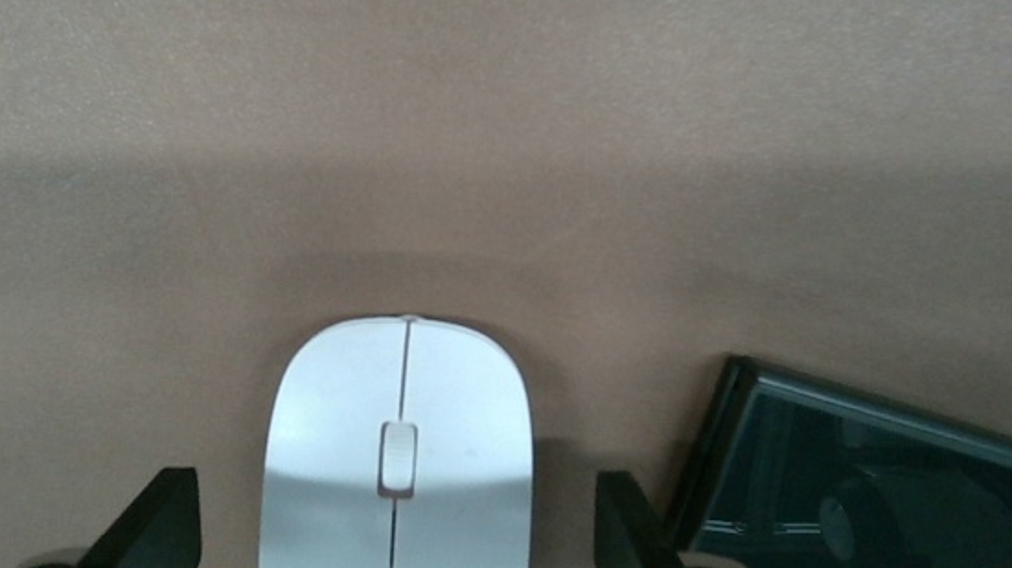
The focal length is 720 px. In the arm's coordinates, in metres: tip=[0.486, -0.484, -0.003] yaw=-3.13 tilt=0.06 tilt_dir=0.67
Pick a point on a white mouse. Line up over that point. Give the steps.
White mouse: pixel (394, 508)
Where the gripper would land: (397, 516)
Error right in the image ≈ 0.002 m
Error up in the image ≈ 0.012 m
Image right, in the arm's axes = (cos(yaw), sin(yaw)) = (cos(-3.13), sin(-3.13)) = (-1.000, -0.012)
Image up, in the arm's axes = (-sin(yaw), cos(yaw)) = (0.012, -1.000)
Move = error right * image right + error up * image up = 0.002 * (-1.000, -0.012) + 0.012 * (0.012, -1.000) = (-0.002, -0.012) m
New position = tip + move = (0.486, -0.484) + (-0.002, -0.012) = (0.484, -0.496) m
Distance to move = sqrt((-0.002)^2 + (-0.012)^2) = 0.012 m
Lined up before moving (within 0.02 m)? 0.012 < 0.02, so yes
